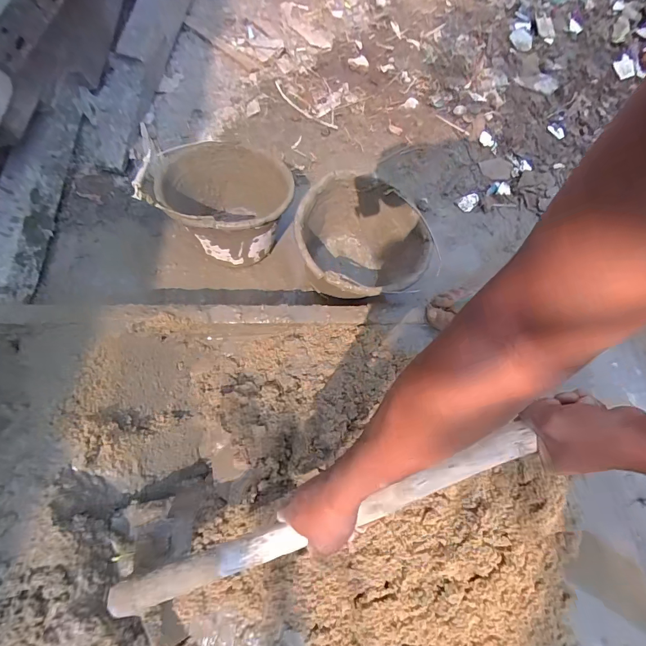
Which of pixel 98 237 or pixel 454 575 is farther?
pixel 98 237

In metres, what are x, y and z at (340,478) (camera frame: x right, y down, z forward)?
(0.018, 0.159, 0.381)

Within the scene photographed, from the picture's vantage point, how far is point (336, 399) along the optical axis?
716 millimetres

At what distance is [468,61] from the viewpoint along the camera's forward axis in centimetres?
136.2

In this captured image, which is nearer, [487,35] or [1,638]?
[1,638]

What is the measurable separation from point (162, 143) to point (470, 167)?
94.6 cm

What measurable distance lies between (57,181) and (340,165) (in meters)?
0.789

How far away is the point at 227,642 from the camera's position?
593 mm

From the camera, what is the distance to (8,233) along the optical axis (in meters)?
0.899

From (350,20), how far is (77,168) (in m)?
1.089

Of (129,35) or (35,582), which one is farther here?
(129,35)

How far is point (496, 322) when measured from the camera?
0.849 feet

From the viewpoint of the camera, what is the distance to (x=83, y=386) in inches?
28.54

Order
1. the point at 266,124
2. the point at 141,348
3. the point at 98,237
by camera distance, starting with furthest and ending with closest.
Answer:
1. the point at 266,124
2. the point at 98,237
3. the point at 141,348

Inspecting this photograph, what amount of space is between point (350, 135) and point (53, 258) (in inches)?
36.16

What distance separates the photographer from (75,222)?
1014 mm

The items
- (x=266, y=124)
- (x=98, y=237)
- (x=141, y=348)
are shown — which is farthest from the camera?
(x=266, y=124)

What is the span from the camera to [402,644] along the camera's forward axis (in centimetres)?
57.9

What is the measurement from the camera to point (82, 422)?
27.90 inches

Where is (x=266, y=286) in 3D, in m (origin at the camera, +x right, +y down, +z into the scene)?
(-0.148, -0.096, 0.975)

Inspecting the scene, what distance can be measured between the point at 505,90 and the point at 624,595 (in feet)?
4.883

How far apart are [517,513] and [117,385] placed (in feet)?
2.632

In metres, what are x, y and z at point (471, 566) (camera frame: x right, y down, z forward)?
(0.240, 0.395, 0.605)
